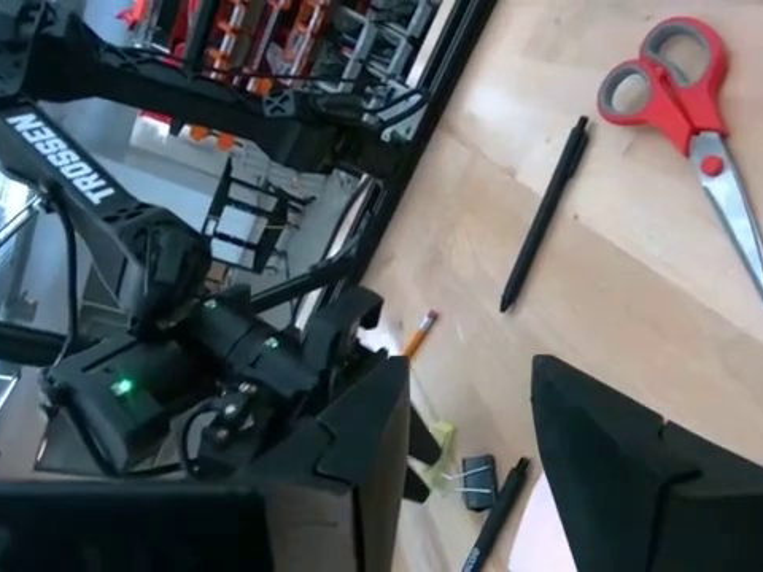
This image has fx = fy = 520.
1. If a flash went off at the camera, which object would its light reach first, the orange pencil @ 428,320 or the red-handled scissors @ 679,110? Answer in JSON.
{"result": "the red-handled scissors"}
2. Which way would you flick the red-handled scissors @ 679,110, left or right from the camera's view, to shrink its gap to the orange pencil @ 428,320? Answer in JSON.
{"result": "left"}
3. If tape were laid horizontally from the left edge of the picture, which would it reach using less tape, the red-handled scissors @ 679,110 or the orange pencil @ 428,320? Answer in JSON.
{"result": "the orange pencil"}
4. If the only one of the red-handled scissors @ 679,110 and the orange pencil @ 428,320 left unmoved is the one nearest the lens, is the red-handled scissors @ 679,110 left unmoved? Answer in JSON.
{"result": "yes"}
